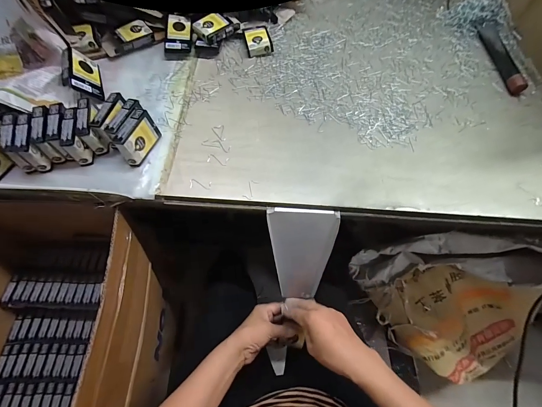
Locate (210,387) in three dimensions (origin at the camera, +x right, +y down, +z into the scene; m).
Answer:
(-0.084, 0.256, 0.366)

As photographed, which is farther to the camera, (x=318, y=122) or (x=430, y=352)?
(x=430, y=352)

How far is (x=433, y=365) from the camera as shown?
0.775m

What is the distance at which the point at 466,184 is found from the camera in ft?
1.450

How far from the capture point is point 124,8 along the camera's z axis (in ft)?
1.807

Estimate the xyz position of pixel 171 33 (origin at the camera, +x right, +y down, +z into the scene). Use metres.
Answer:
(-0.215, -0.367, 0.568)

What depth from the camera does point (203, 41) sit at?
1.860 ft

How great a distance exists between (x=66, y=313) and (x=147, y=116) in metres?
0.535

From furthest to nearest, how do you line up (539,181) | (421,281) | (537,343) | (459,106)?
1. (537,343)
2. (421,281)
3. (459,106)
4. (539,181)

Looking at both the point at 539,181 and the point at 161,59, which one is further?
the point at 161,59

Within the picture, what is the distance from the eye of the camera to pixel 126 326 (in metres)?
0.428

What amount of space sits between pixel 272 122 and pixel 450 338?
0.803 metres

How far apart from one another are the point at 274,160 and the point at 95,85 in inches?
14.69

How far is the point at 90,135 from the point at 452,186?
593mm

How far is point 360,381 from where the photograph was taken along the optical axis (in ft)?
1.085

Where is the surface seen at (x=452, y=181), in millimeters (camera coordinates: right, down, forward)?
(309, -37, 446)

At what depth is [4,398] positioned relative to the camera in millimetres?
543

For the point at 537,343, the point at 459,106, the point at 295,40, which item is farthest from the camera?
the point at 537,343

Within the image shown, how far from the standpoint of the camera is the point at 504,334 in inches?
33.24

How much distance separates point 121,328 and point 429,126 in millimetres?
638

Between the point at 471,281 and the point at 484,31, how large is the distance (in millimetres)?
707

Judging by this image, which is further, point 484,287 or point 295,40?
point 484,287

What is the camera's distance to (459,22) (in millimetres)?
622
